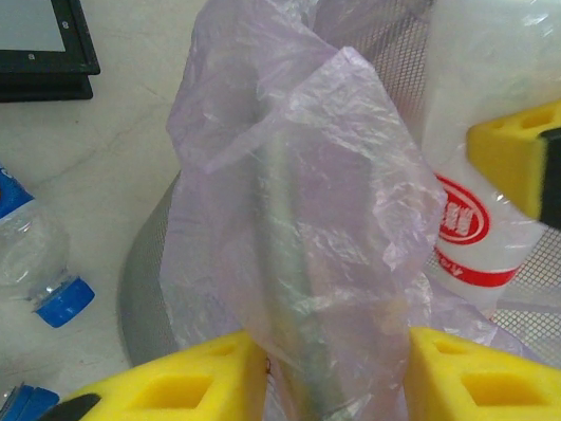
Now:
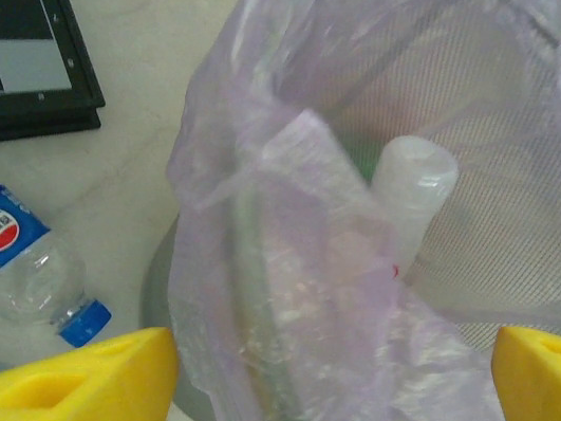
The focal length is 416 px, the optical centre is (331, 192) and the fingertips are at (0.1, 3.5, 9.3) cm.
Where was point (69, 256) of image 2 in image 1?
[52, 228]
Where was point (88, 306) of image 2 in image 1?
[69, 283]
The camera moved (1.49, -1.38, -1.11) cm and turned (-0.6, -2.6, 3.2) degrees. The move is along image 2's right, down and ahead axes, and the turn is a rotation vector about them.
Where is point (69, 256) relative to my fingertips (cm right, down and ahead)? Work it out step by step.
Same point in image 1: (52, 228)
Lens distortion: small
Without the rotation = (52, 228) rotated by (0.6, 2.6, -3.2) degrees = (81, 237)
Parallax in y = 237 - 256 = -19 px
Pixels from centre = 237 - 192 = 45 px
Depth = (focal length × move down - pixels from centre × move ahead) / parallax = (416 × (-1.38) - 45 × (-1.11)) / (-19) = (-574.08 - (-49.95)) / (-19) = -524.13 / (-19) = 27.6 cm
Right of the camera ≈ -17.6 cm
Down from the camera ≈ 4.3 cm
From the fingertips = (right, down, depth) - fingertips = (-17.6, 4.3, 27.6) - (0.1, 3.5, 9.3) = (-17.7, 0.8, 18.3) cm
Would the fingertips close on that exact spot? no
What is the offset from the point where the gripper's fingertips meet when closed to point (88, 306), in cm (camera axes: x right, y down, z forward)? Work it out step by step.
Same point in image 1: (69, 283)
Lens distortion: small
Without the rotation = (69, 283) rotated by (0.6, 2.6, -3.2) degrees = (100, 290)
Parallax in y = 290 - 306 = -16 px
Pixels from centre = 290 - 192 = 98 px
Depth = (focal length × move down - pixels from centre × move ahead) / parallax = (416 × (-1.38) - 98 × (-1.11)) / (-16) = (-574.08 - (-108.78)) / (-16) = -465.3 / (-16) = 29.1 cm
Right of the camera ≈ -17.2 cm
Down from the camera ≈ 8.0 cm
From the fingertips = (right, down, depth) - fingertips = (-17.2, 8.0, 29.1) - (0.1, 3.5, 9.3) = (-17.3, 4.5, 19.8) cm
Would the fingertips close on that exact spot? no
